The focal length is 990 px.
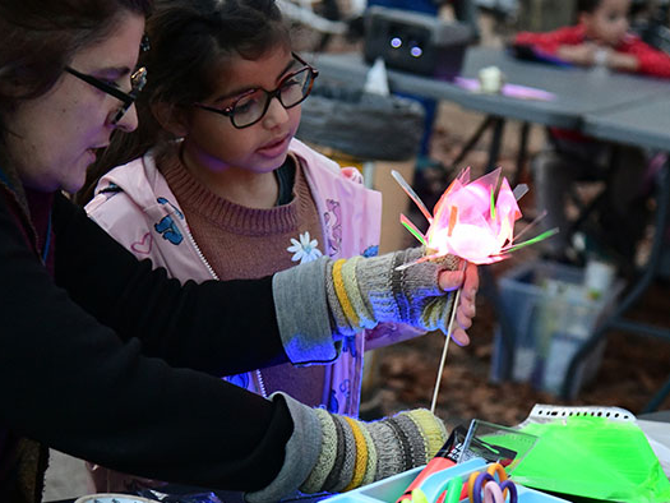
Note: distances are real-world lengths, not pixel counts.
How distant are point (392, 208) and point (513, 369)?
115 cm

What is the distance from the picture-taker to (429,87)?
4.13m

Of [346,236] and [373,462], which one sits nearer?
[373,462]

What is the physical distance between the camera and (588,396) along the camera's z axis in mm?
4115

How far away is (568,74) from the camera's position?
5038 mm

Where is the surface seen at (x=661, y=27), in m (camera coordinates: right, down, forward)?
(2.43, -1.67, 7.29)

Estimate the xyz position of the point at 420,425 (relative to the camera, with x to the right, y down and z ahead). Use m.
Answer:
(0.12, 0.24, 1.34)

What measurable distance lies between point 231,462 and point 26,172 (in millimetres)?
443

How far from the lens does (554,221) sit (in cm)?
521

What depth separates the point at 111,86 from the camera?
1.23m

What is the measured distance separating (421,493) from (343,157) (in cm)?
211

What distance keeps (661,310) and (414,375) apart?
70.8 inches

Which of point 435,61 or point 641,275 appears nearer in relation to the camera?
point 435,61

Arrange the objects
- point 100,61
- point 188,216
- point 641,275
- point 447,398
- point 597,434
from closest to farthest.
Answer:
point 100,61 → point 597,434 → point 188,216 → point 447,398 → point 641,275

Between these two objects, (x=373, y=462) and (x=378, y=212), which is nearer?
(x=373, y=462)

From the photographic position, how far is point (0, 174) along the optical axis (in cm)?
121

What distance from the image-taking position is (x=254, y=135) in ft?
5.77

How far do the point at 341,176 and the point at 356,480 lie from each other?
0.91 meters

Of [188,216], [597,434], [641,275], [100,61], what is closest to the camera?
[100,61]

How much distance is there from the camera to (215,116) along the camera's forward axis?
1.77 m

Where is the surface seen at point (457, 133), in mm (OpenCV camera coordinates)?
(1114, -1073, 8951)

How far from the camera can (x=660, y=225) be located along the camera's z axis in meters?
3.98

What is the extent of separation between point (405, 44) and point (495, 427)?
313 cm
